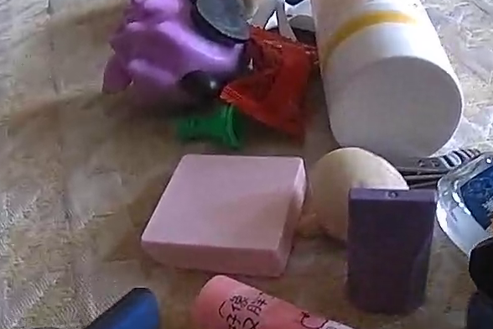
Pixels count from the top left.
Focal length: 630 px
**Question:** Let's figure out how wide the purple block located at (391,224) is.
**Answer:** It's about 2.1cm across.

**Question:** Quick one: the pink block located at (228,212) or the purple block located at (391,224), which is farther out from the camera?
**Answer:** Farther: the pink block

